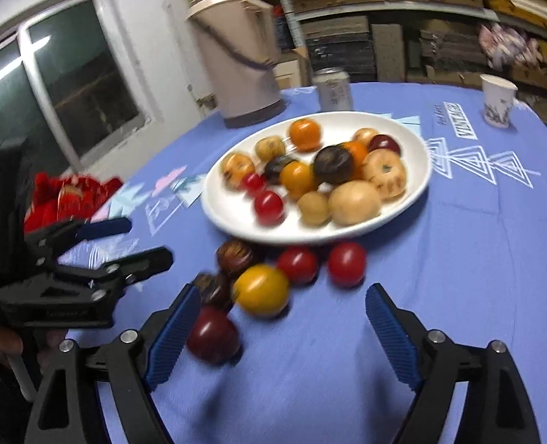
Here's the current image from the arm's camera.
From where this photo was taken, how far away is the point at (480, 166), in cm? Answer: 21.3 cm, roughly.
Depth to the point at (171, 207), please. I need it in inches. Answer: The point at (171, 207) sits about 13.4 in away.
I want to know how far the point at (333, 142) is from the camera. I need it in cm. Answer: Looks like 32.0 cm.
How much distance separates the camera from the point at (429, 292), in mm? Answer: 144 mm, roughly.
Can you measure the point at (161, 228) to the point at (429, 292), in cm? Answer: 31.5 cm or so.
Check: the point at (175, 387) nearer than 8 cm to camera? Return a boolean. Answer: false
